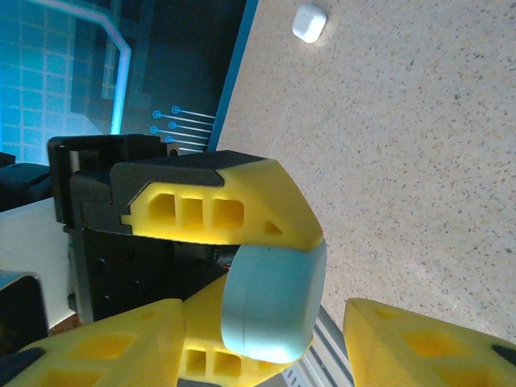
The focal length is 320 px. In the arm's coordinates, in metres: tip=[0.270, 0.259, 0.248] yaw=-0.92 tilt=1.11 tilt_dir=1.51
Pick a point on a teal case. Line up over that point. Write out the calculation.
Teal case: pixel (270, 302)
Where the gripper would land: (263, 313)
Offset right in the image ≈ 0.004 m
Offset up in the image ≈ 0.003 m
Image right, in the arm's axes = (cos(yaw), sin(yaw)) = (cos(-0.92), sin(-0.92)) = (0.606, -0.796)
Image up, in the arm's axes = (-sin(yaw), cos(yaw)) = (0.796, 0.606)
Move = offset right · image right + offset up · image up = 0.004 · (0.606, -0.796) + 0.003 · (0.796, 0.606) = (0.005, -0.001) m
Target = tip + move = (0.270, 0.259) + (0.005, -0.001) = (0.275, 0.258) m
Distance to move = √(0.005² + (-0.001)²) = 0.005 m
Lined up already (within 0.02 m)? 0.005 < 0.02, so yes
